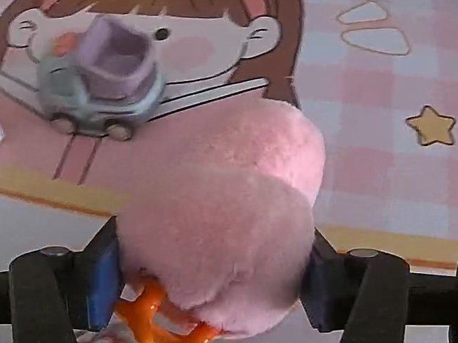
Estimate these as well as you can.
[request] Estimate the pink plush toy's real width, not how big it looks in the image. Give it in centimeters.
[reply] roughly 4.3 cm
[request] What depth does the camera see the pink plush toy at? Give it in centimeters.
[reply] roughly 10.7 cm
